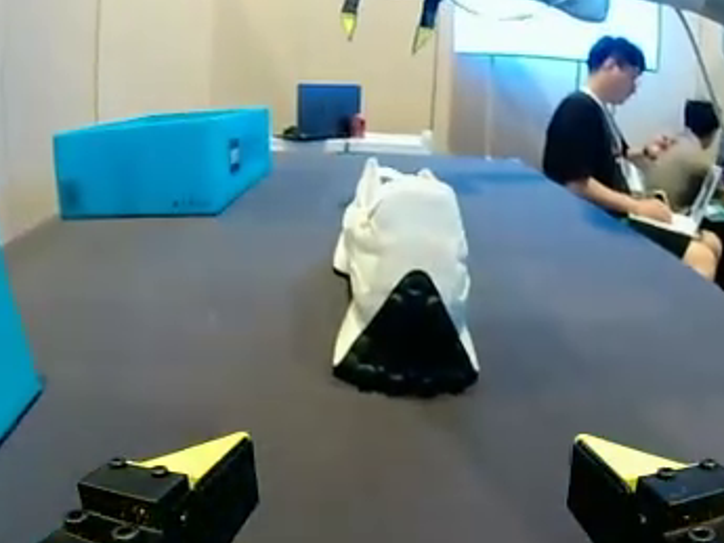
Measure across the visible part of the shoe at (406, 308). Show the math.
Physical size ≈ 12.8 cm
Edge pixels: (406, 175), (406, 395)
Size in pixels = 395 - 175 = 220 px
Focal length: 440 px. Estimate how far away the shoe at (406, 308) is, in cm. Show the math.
Distance from the camera = focal length * physical size / size in pixels = 440 * 12.8 / 220 = 25.6 cm
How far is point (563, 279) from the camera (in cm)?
44.6
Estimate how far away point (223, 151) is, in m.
0.600
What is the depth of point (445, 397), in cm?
26.2
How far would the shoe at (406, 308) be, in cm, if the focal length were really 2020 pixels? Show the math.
Distance from the camera = focal length * physical size / size in pixels = 2020 * 12.8 / 220 = 117.5 cm
